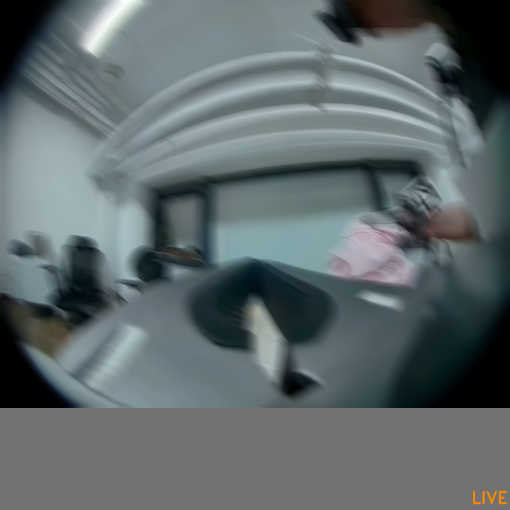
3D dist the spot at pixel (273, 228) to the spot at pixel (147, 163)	67.4 inches
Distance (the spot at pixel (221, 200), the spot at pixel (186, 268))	35.9 inches
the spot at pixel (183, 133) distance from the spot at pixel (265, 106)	26.8 inches
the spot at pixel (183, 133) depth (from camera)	32.9 inches
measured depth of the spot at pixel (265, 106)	26.7 inches
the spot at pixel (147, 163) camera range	46.7 inches
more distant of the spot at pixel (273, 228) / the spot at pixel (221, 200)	The spot at pixel (221, 200)
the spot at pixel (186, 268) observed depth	47.4 inches
